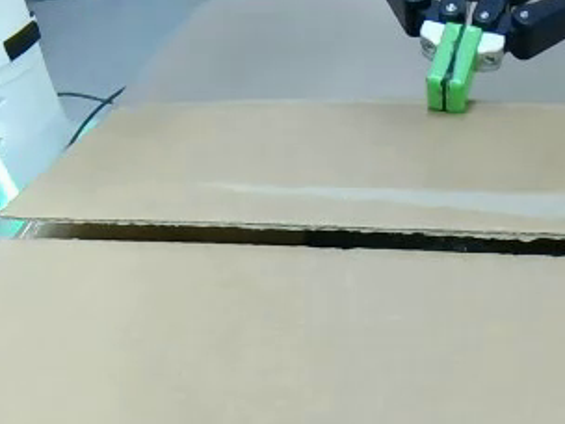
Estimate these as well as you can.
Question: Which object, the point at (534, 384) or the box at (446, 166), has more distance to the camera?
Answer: box at (446, 166)

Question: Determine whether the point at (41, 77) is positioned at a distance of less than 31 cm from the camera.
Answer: Nope

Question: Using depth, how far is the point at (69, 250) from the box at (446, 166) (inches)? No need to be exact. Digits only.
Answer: 6

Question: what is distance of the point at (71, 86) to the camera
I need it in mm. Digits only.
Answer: 2799

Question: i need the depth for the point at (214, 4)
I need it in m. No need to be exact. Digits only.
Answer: 0.79

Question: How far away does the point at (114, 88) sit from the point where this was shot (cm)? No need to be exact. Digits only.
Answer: 270

